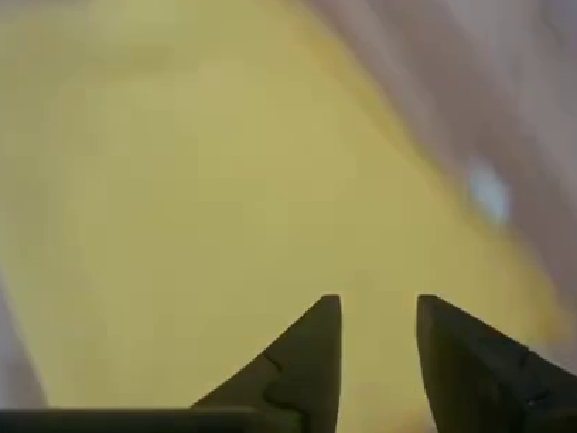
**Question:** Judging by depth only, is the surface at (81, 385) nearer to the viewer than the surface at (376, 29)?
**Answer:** Yes

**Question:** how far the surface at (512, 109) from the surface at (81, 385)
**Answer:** 23.5 centimeters

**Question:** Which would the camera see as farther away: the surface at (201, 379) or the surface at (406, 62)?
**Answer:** The surface at (406, 62), it's more distant.

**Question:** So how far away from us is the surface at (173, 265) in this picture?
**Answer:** About 21.8 centimeters.

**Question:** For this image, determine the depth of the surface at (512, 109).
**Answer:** The surface at (512, 109) sits about 21.7 centimeters away.

